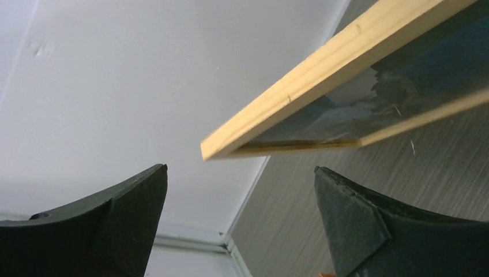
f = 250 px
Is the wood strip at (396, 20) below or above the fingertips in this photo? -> above
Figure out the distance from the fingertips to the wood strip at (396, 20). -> 11.2 cm
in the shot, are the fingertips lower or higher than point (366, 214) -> higher
